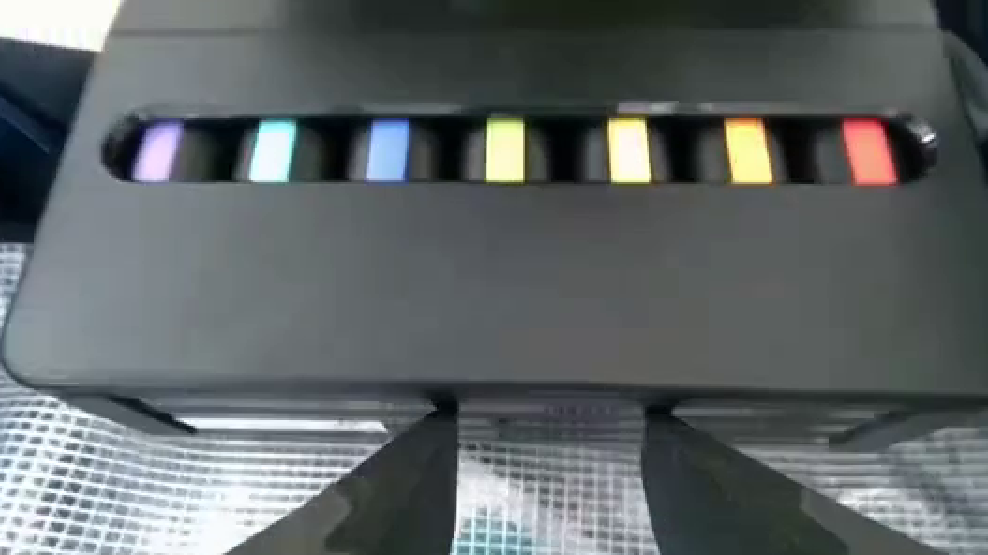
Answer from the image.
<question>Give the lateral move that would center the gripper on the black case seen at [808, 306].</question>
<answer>Right by 3.5 centimeters.</answer>
